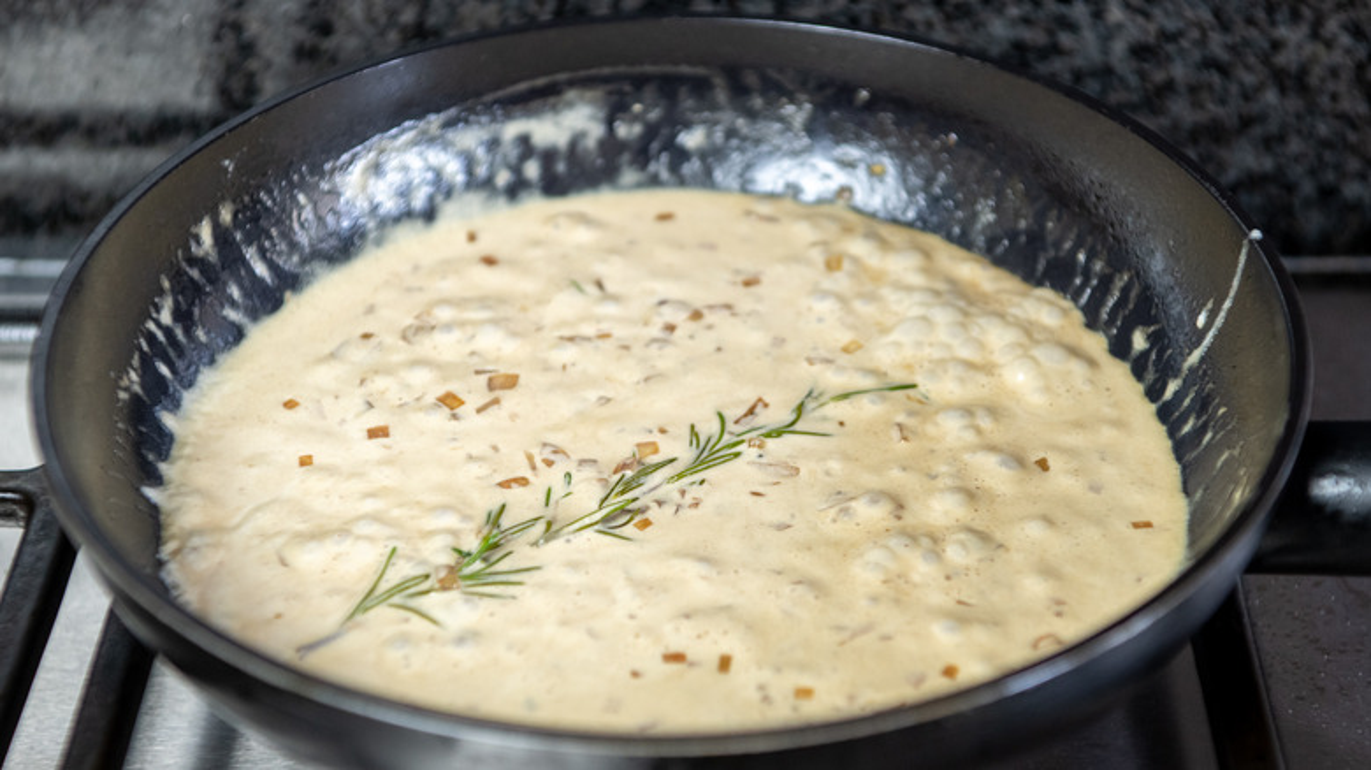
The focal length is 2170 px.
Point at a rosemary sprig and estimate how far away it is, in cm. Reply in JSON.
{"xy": [596, 521], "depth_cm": 47.2}
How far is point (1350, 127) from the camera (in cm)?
60.0
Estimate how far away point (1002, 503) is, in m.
0.484
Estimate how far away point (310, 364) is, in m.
0.530
